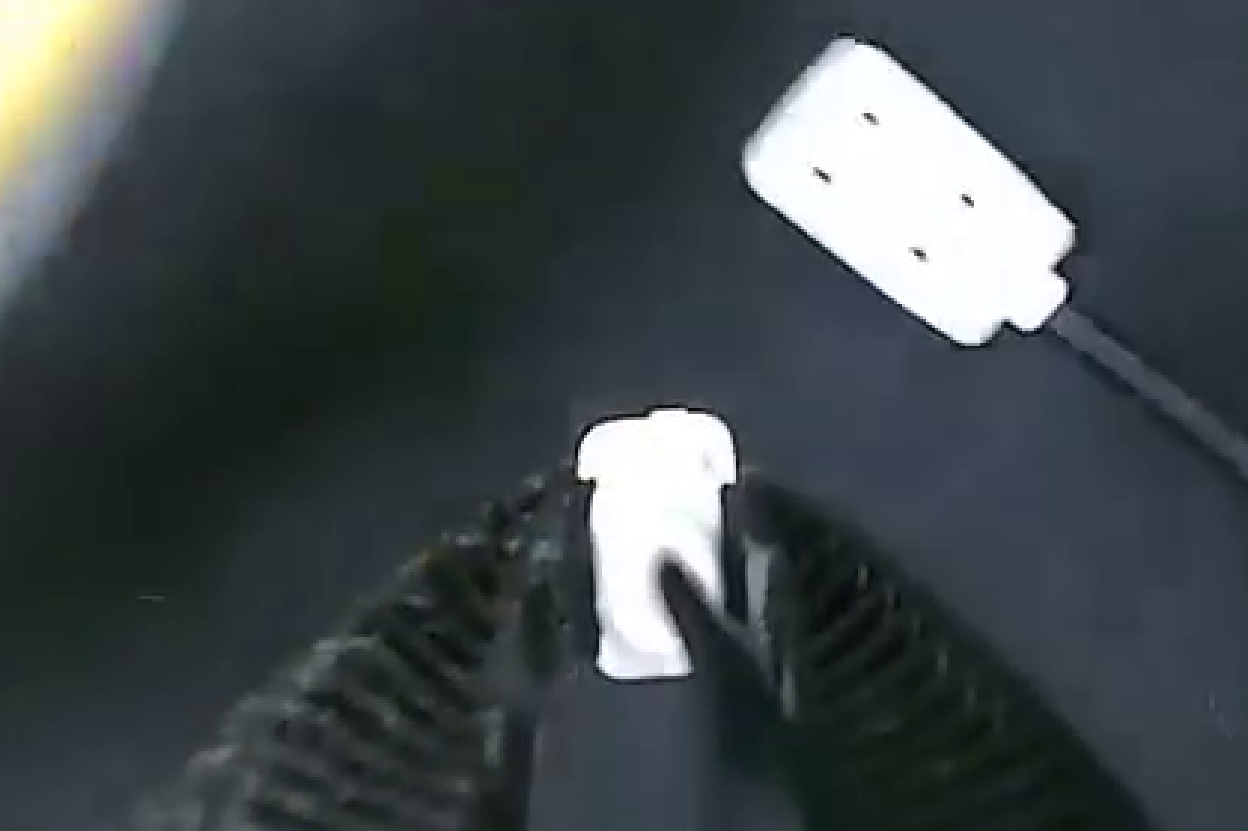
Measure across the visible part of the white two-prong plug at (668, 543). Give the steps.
Physical size ≈ 1.2 cm
Edges: (590, 549), (721, 539)
Size in pixels = √((721 - 590)² + (549 - 539)²) = 131 px
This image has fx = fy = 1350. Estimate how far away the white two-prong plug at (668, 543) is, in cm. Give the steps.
Distance = focal length × physical size / size in pixels = 1350 × 1.2 / 131 = 12.4 cm
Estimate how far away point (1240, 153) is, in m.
0.238
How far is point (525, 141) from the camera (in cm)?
23.9
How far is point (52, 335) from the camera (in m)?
0.247
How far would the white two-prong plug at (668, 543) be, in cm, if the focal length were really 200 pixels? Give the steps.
Distance = focal length × physical size / size in pixels = 200 × 1.2 / 131 = 1.8 cm
